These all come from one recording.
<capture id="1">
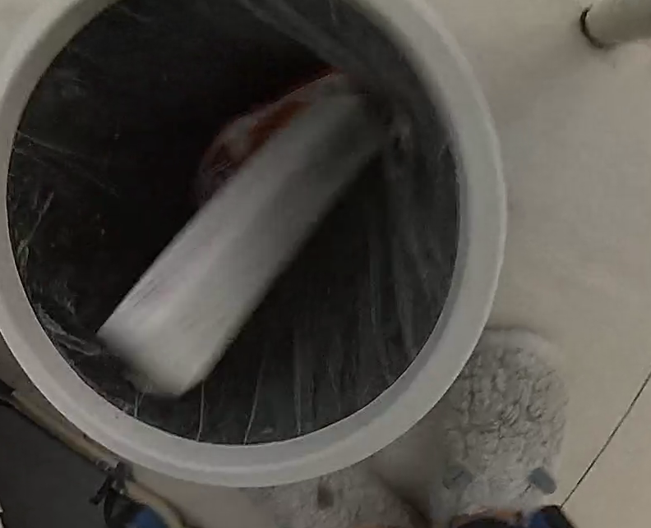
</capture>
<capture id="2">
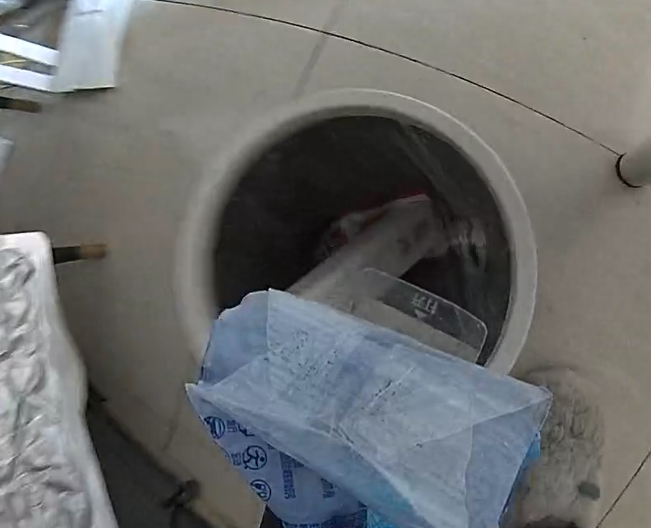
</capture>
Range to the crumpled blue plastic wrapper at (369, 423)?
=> around 72 mm
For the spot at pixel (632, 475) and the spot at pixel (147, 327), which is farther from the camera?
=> the spot at pixel (147, 327)
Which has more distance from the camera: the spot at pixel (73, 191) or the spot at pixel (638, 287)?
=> the spot at pixel (73, 191)
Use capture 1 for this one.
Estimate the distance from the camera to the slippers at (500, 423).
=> around 409 mm
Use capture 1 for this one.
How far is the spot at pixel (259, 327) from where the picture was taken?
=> around 305 mm
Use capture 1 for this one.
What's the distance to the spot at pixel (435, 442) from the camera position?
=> around 491 mm
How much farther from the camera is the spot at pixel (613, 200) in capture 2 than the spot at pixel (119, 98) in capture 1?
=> 220 mm
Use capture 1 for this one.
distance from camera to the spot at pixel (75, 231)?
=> around 286 mm
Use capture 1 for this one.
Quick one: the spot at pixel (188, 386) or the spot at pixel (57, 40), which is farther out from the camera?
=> the spot at pixel (188, 386)
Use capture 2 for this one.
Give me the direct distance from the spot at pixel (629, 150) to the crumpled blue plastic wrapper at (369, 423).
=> around 530 mm
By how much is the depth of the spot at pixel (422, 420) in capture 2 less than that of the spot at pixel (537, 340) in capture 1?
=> 345 mm
